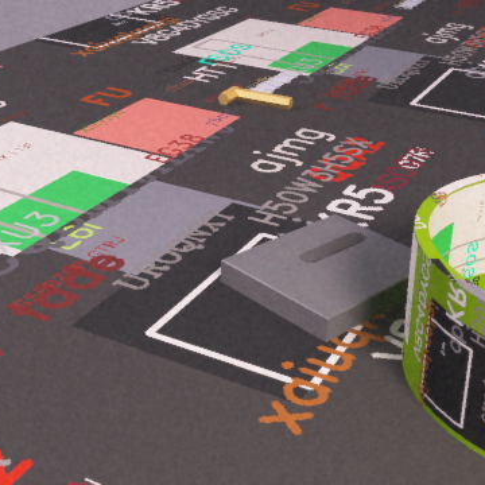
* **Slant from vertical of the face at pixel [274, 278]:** 89 deg
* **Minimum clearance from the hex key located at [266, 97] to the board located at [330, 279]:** 15 centimeters
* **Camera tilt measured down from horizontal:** 27 deg
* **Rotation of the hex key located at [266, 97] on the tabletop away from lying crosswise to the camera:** 26 deg
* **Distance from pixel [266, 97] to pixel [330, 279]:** 21 centimeters
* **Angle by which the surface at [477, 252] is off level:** 88 deg
